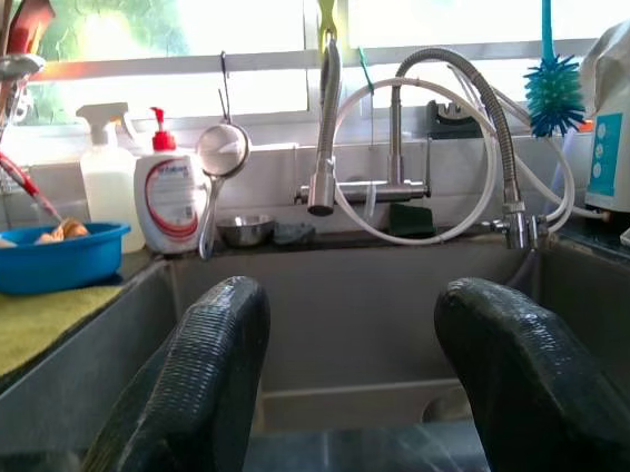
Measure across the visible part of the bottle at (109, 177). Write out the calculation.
True size ~ 6.8 cm
Edge pixels: (84, 181), (133, 175)
Size in pixels = sqrt((133 - 84)**2 + (181 - 175)**2) = 49 px
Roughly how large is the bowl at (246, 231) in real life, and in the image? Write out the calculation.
True size ~ 7.1 cm
Edge pixels: (220, 234), (273, 228)
Size in pixels = sqrt((273 - 220)**2 + (234 - 228)**2) = 53 px
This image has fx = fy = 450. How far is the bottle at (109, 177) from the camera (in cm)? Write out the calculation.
Distance = focal length * true size / size in pixels = 450 * 6.8 / 49 = 62.4 cm
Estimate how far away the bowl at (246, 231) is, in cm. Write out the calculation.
Distance = focal length * true size / size in pixels = 450 * 7.1 / 53 = 60.3 cm
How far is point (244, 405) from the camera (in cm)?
7.7
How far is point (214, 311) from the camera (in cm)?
7.6
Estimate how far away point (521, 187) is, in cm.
60.6
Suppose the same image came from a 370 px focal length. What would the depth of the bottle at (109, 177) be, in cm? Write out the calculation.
Distance = focal length * true size / size in pixels = 370 * 6.8 / 49 = 51.3 cm
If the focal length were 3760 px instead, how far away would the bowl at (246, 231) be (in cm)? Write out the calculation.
Distance = focal length * true size / size in pixels = 3760 * 7.1 / 53 = 503.7 cm
